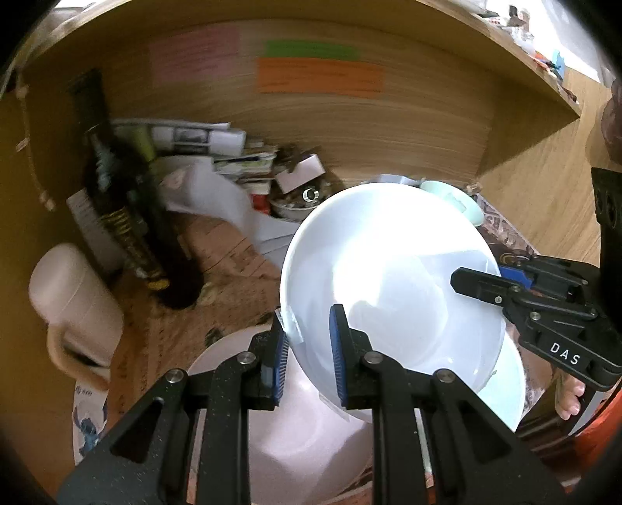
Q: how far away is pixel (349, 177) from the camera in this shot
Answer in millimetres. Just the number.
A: 457
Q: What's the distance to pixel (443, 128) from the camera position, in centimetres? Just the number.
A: 39.8
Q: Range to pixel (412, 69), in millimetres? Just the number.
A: 306
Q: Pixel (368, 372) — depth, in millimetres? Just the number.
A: 70
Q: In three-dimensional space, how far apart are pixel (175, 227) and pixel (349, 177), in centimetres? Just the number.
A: 33.9
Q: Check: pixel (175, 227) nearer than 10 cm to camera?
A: No.
